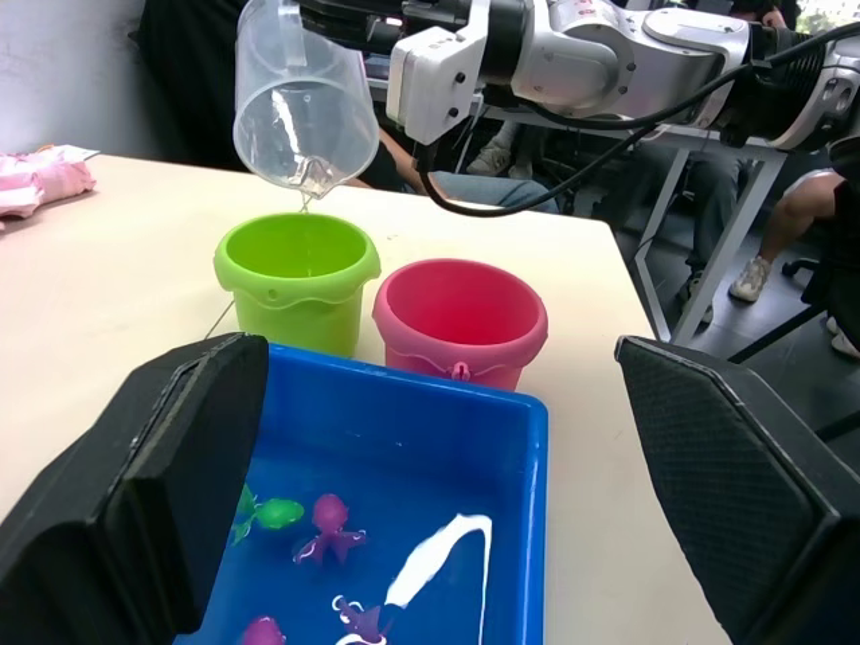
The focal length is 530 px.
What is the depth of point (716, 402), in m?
0.07
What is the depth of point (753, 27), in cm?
27.2
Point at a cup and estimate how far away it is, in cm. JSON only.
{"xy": [309, 296], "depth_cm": 32.8}
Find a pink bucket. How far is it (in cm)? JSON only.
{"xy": [454, 319], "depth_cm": 38.1}
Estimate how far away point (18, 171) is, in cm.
55.2
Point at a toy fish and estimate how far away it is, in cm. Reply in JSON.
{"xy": [329, 511], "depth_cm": 26.6}
